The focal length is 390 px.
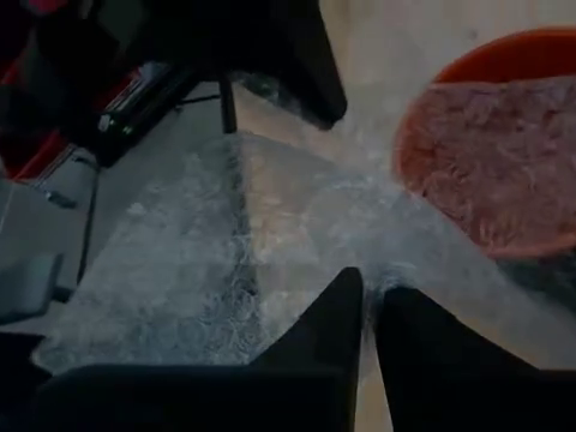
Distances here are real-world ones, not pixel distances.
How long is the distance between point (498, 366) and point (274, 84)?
12.5 cm

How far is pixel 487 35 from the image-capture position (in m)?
0.274

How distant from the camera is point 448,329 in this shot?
0.066m

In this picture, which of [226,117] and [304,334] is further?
[226,117]

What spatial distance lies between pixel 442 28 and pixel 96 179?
2.914 m

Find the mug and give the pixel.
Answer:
(544, 132)

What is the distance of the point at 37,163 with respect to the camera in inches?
107.11

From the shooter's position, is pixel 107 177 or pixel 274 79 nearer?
pixel 274 79

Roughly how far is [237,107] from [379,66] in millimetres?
202

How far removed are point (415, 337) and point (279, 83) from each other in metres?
0.112

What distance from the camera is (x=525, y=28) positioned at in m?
0.255

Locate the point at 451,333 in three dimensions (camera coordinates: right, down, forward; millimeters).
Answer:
(28, 20, 65)

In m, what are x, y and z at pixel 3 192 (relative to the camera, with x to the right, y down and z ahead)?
(-2.403, -0.199, 3.554)

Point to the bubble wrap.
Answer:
[365, 267]

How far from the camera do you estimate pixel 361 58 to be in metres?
0.361

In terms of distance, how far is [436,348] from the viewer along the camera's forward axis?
6.0 centimetres

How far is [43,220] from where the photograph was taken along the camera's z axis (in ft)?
9.941

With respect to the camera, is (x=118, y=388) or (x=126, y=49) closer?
(x=118, y=388)

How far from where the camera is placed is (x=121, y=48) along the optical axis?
0.143 meters
